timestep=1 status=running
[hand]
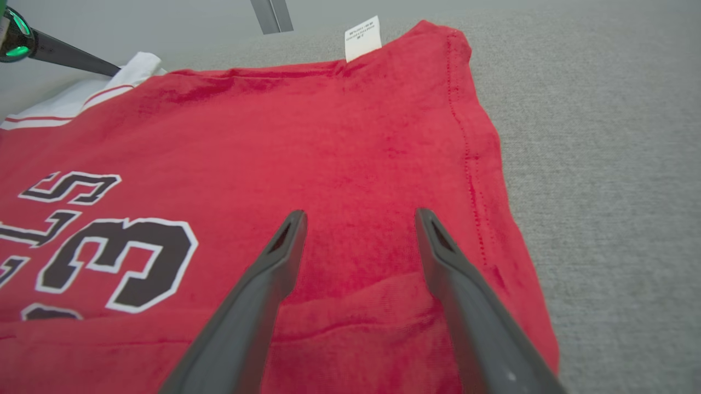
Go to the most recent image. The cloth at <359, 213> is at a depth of 125 millimeters.
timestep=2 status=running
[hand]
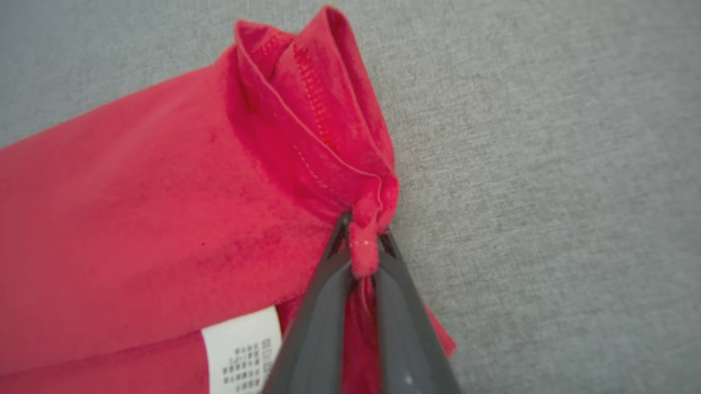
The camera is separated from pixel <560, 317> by 83 millimeters.
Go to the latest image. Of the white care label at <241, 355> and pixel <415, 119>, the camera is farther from pixel <415, 119>.
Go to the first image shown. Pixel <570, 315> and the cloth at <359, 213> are 88 millimeters apart.
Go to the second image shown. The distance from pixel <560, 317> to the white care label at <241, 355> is 100 millimeters.
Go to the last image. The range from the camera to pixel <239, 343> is 85 millimeters.
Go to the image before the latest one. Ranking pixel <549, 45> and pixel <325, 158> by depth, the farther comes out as pixel <549, 45>.
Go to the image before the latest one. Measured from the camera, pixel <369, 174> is 138 millimeters away.
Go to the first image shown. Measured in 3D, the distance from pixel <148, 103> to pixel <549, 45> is 308 millimeters.
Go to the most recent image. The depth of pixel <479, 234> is 92 millimeters.
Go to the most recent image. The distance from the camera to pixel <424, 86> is 109 millimeters.
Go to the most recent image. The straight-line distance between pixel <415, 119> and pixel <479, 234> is 49 millimeters.
